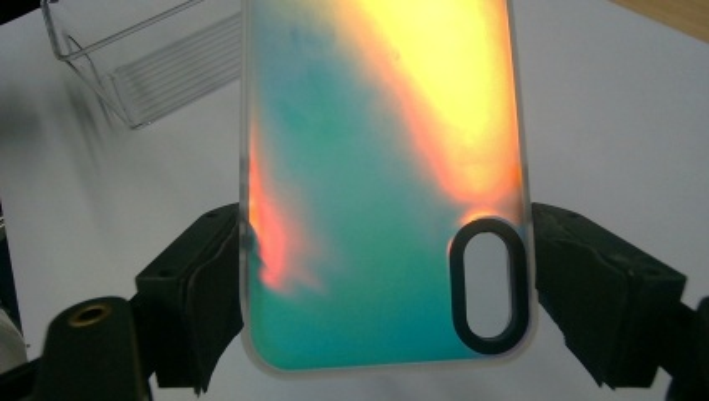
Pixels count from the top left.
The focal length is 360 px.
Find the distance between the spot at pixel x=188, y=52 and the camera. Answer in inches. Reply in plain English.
Roughly 13.6 inches from the viewpoint.
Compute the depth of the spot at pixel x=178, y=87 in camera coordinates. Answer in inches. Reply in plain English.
That's 12.7 inches.
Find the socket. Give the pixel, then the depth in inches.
The camera can't see the socket from here.
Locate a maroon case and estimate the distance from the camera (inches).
This image doesn't seem to have a maroon case in it.
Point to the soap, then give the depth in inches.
This photo doesn't show any soap.
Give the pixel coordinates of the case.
x=375, y=166
